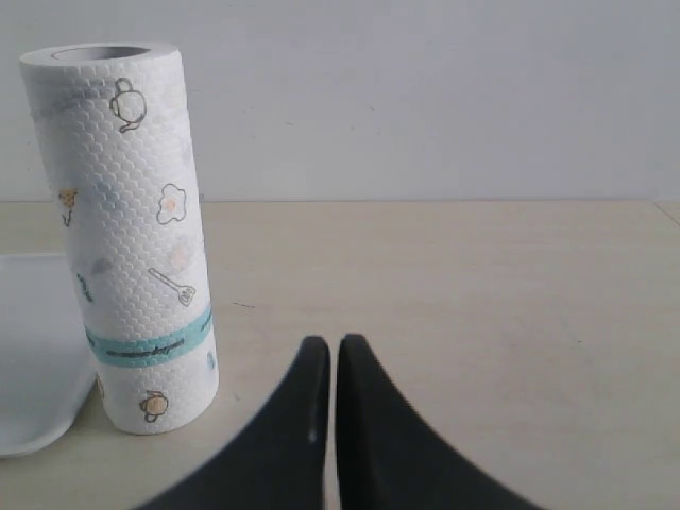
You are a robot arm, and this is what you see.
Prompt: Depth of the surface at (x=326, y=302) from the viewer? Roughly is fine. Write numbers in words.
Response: fifty centimetres

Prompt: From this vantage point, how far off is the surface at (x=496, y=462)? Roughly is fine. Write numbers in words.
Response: thirty-four centimetres

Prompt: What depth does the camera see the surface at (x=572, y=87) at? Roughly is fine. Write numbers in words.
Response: sixty-three centimetres

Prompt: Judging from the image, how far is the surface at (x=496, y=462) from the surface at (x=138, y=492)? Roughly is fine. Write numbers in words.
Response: twenty-three centimetres

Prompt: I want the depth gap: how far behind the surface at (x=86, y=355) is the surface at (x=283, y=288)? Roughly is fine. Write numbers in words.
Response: nine centimetres

